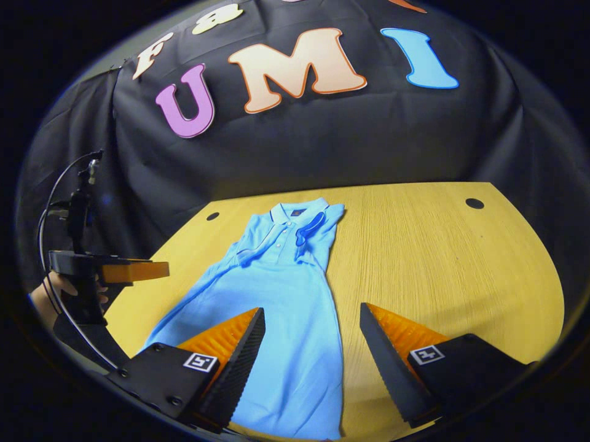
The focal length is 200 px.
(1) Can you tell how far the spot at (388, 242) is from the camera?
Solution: The spot at (388, 242) sits about 13.5 in away.
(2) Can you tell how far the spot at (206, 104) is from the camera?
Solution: The spot at (206, 104) sits about 19.4 in away.
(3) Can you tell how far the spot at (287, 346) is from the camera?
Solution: The spot at (287, 346) sits about 8.3 in away.
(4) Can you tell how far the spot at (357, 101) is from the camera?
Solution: The spot at (357, 101) sits about 16.9 in away.
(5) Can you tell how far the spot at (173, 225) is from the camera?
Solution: The spot at (173, 225) sits about 34.6 in away.
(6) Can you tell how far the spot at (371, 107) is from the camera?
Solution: The spot at (371, 107) sits about 16.8 in away.
